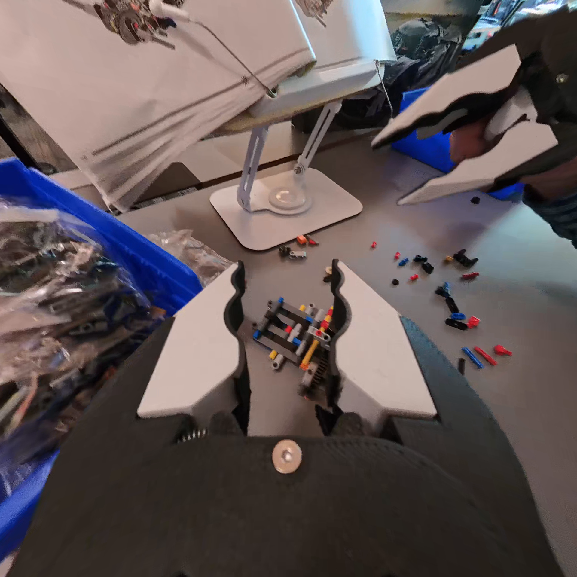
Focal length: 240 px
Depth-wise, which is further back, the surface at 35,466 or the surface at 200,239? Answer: the surface at 200,239
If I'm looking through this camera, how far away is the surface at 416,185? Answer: 478 mm
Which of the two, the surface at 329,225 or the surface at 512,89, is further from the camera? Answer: the surface at 329,225
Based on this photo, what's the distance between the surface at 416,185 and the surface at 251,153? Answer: 349 mm
